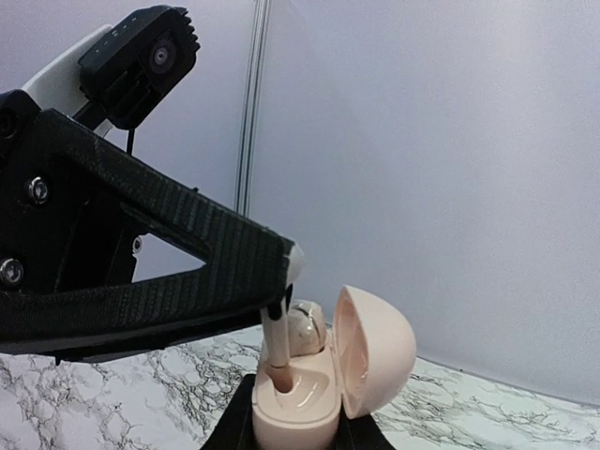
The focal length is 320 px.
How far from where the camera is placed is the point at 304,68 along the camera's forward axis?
0.77 meters

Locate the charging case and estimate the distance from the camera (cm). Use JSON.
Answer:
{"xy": [297, 405], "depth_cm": 6.4}

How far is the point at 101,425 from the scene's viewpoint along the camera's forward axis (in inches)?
12.42

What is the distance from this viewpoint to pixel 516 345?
482 mm

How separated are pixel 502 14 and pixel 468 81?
0.17 metres

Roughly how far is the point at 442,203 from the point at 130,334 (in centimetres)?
61.5

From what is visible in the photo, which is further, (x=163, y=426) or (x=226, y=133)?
(x=226, y=133)

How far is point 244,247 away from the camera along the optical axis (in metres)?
0.07

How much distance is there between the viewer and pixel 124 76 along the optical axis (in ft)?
0.34

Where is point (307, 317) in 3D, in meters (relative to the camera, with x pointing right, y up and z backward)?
(0.004, -0.026, -0.087)

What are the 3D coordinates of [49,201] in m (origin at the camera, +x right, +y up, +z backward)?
(-0.063, 0.006, -0.067)

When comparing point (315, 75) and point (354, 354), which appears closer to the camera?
point (354, 354)

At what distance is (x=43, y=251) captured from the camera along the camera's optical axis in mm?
66

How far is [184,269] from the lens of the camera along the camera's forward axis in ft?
2.62

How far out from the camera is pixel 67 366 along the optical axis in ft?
1.35

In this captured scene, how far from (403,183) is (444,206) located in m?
0.10

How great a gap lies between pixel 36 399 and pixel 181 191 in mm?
496

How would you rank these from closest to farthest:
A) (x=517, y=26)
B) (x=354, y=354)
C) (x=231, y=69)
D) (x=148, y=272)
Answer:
(x=354, y=354)
(x=517, y=26)
(x=148, y=272)
(x=231, y=69)
